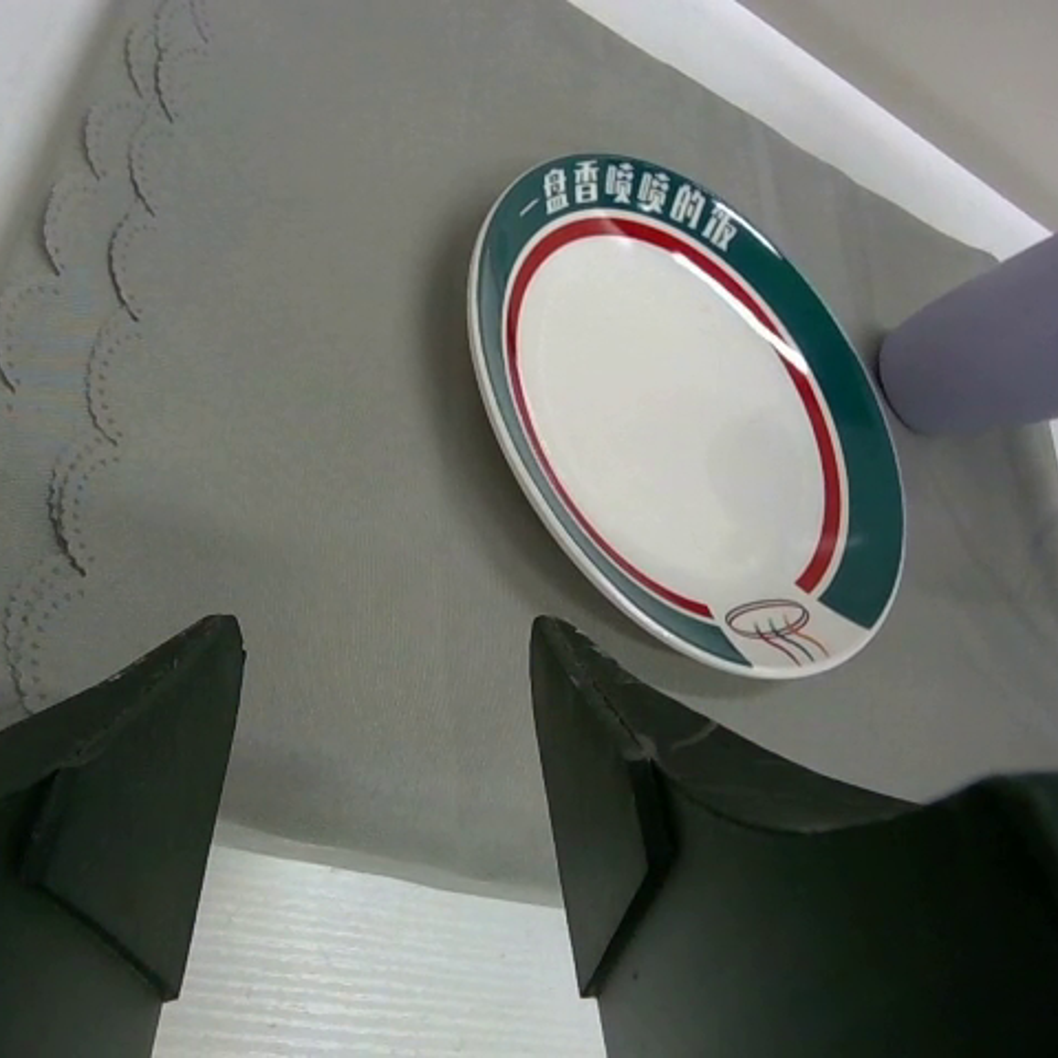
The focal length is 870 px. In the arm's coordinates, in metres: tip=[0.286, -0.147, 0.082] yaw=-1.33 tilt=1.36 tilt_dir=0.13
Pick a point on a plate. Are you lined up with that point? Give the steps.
Plate: at (691, 406)
Going straight down, the gripper lands at: (269, 719)
Gap right in the image ≈ 0.150 m
Gap up in the image ≈ 0.132 m
Image right, in the arm's axes = (cos(yaw), sin(yaw)) = (cos(-1.33), sin(-1.33)) = (0.238, -0.971)
Image up, in the arm's axes = (-sin(yaw), cos(yaw)) = (0.971, 0.238)
Move = gap right × image right + gap up × image up = 0.150 × (0.238, -0.971) + 0.132 × (0.971, 0.238) = (0.164, -0.114) m
New position = tip + move = (0.286, -0.147) + (0.164, -0.114) = (0.450, -0.261) m
Length of the move = √(0.164² + (-0.114)²) = 0.200 m
Lined up (within 0.02 m)? 0.200 ≥ 0.02, so no
